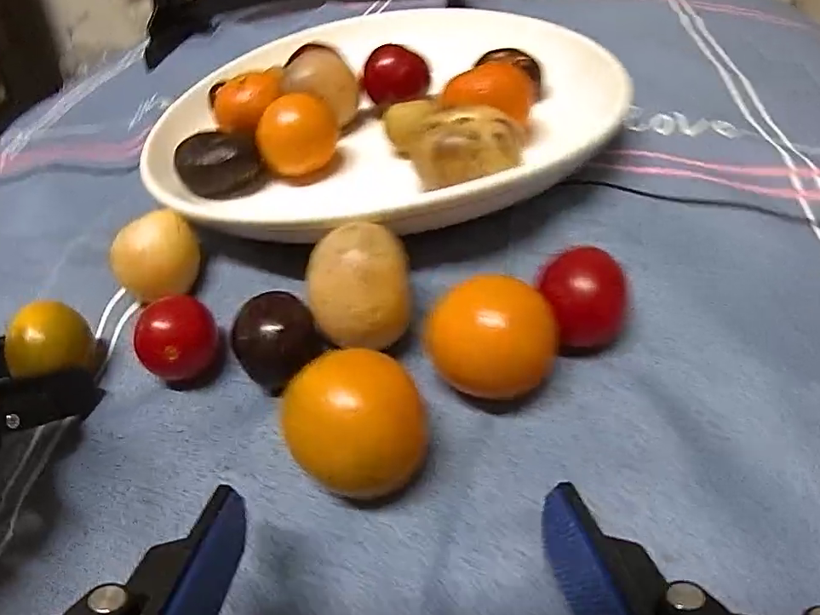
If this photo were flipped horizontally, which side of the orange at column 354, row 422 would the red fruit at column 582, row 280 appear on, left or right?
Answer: left
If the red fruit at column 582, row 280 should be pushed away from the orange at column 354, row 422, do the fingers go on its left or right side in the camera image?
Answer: left
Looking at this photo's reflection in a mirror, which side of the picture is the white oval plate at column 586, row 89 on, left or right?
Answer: left
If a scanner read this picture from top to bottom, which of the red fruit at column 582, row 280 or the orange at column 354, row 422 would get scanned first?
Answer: the red fruit
